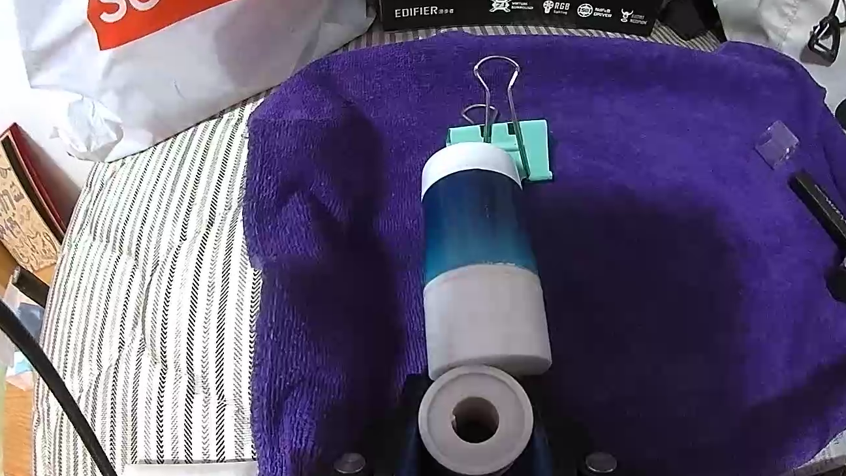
[request] Would `dist(the teal binder clip) < dist(the blue-and-white cylinder seen at (484, 301))` evaluate to true, with dist measured from the camera?
[reply] no
[request] If this picture were rotated 90 degrees counterclockwise, which of the teal binder clip or the blue-and-white cylinder seen at (484, 301) would be further left?
[reply] the teal binder clip
[request] If detections are sorted by top-left-origin y in descending order, which comes first, the teal binder clip or the blue-and-white cylinder seen at (484, 301)?
[reply] the blue-and-white cylinder
[request] If a point cloud filter discards everything beyond a cutoff distance, which of the teal binder clip or the blue-and-white cylinder seen at (484, 301) could survive while the other is cut?
[reply] the blue-and-white cylinder
[request] With pixel x increasing to the right, is the image centre's x minus the purple towel seen at (705, 351)'s x-coordinate positive or negative?
[reply] negative
